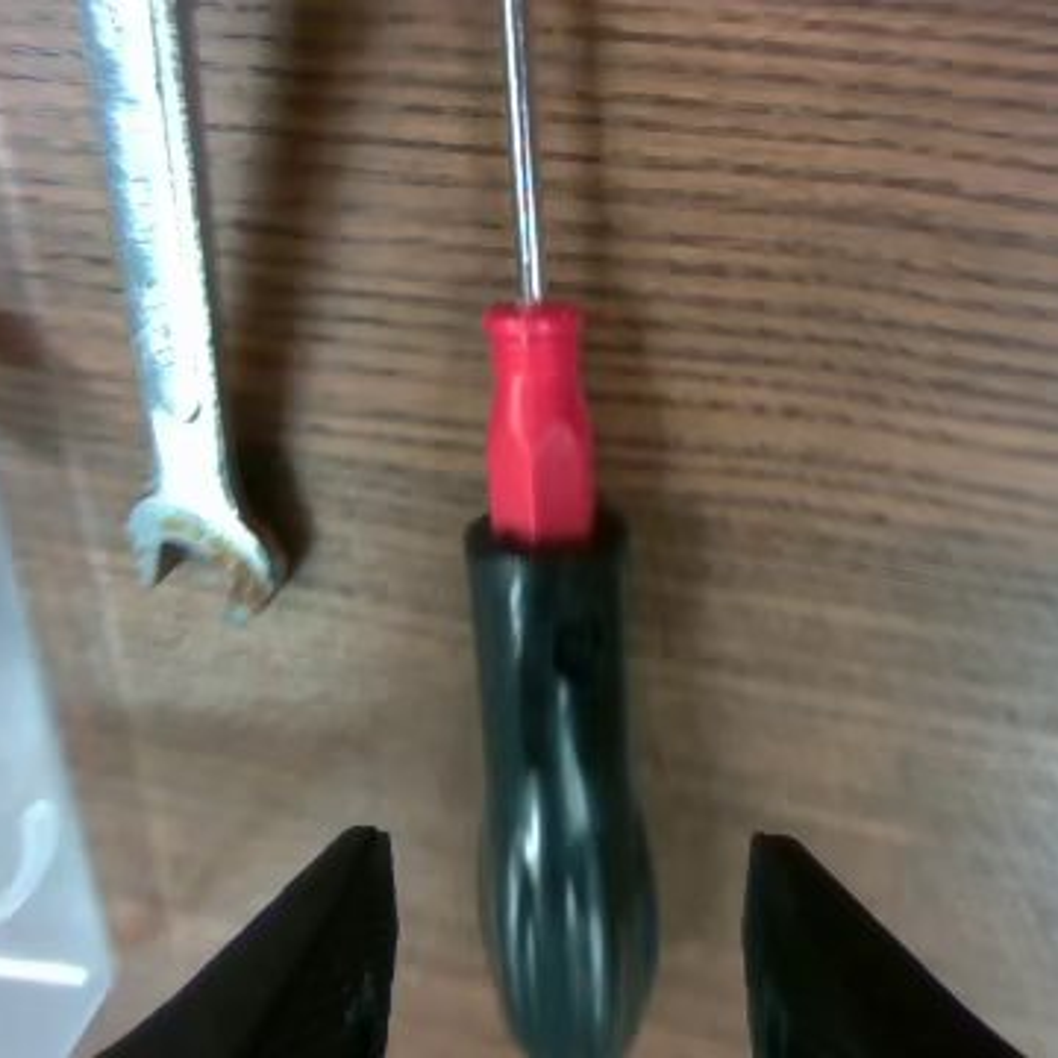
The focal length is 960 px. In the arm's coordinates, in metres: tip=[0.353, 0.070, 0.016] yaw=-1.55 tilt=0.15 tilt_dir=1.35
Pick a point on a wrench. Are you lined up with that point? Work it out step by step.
Wrench: at (186, 518)
Spot straight below the gripper: (582, 796)
Gap right in the image ≈ -0.049 m
Gap up in the image ≈ 0.026 m
Image right, in the arm's axes = (cos(yaw), sin(yaw)) = (cos(-1.55), sin(-1.55)) = (0.021, -1.000)
Image up, in the arm's axes = (-sin(yaw), cos(yaw)) = (1.000, 0.021)
Move = gap right × image right + gap up × image up = -0.049 × (0.021, -1.000) + 0.026 × (1.000, 0.021) = (0.025, 0.050) m
New position = tip + move = (0.353, 0.070) + (0.025, 0.050) = (0.378, 0.120) m
Length of the move = √(0.025² + 0.050²) = 0.056 m
Lined up (within 0.02 m)? 0.056 ≥ 0.02, so no
